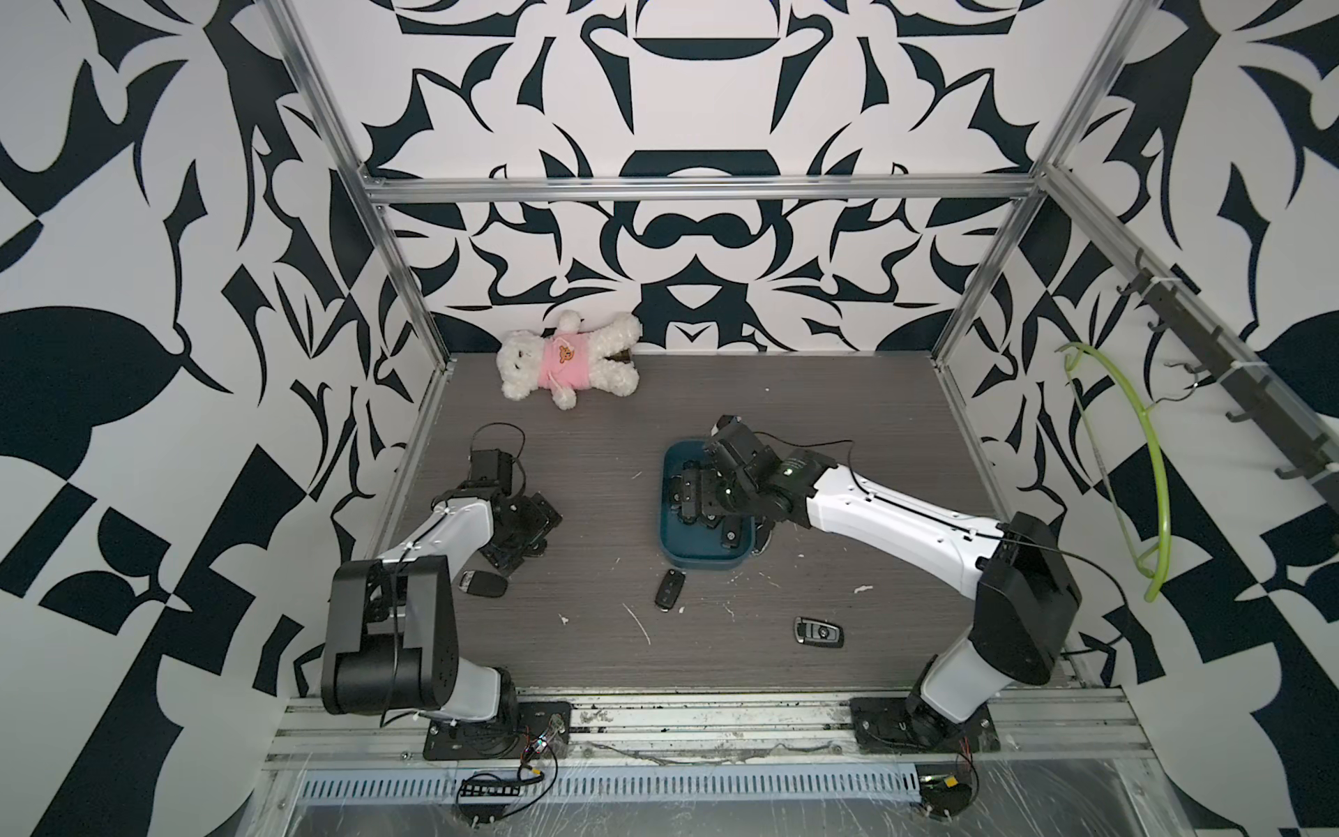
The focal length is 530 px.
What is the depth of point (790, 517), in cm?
59.7
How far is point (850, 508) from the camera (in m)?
0.546
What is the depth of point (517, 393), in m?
1.127
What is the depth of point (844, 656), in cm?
82.5
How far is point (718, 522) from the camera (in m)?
0.950
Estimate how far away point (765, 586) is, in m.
0.894
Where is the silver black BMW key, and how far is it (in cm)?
(816, 632), 82.8 cm
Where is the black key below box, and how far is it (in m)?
(670, 586), 0.873 m
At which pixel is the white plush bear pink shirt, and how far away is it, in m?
(565, 362), 1.102 m
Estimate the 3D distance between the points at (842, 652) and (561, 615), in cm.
44.9
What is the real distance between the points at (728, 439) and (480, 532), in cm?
31.5
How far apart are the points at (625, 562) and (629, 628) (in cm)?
10.8
